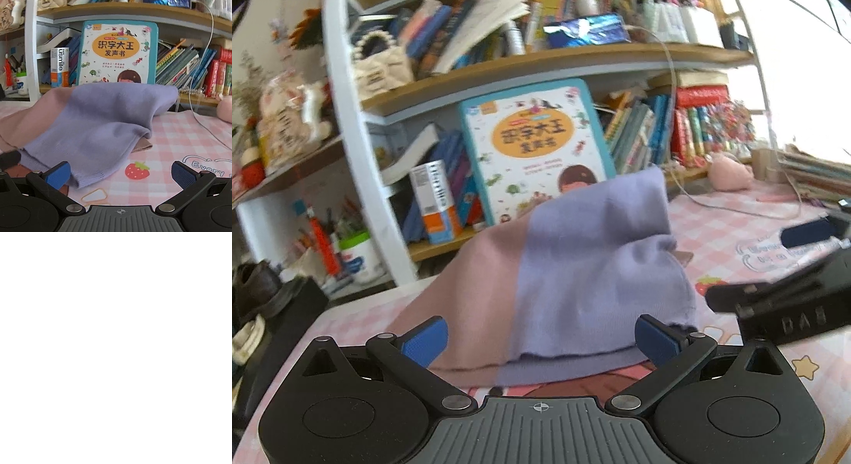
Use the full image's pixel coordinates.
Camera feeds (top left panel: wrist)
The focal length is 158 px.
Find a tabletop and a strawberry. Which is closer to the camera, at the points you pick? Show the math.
Tabletop: pixel (178, 136), depth ≈ 33.6 cm
Strawberry: pixel (137, 170), depth ≈ 23.7 cm
Comparison: 23.7 < 33.6
Answer: strawberry
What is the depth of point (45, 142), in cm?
26.6
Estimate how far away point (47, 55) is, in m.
0.514
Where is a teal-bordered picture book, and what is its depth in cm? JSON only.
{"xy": [118, 52], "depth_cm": 44.3}
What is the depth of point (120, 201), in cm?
18.3
